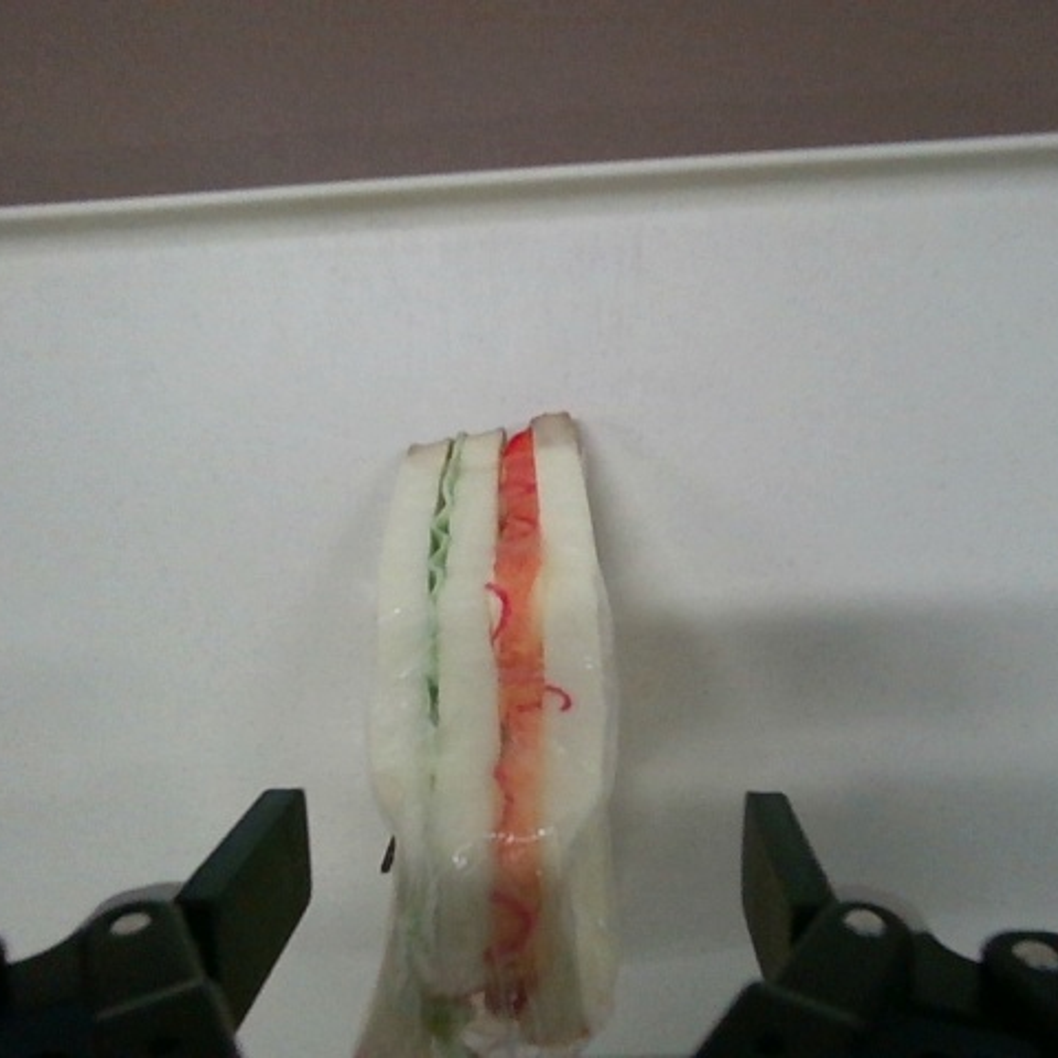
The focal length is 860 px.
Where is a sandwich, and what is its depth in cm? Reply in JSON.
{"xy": [490, 750], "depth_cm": 16.4}
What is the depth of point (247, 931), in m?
0.126
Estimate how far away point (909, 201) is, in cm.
22.5
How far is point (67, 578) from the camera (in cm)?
24.1
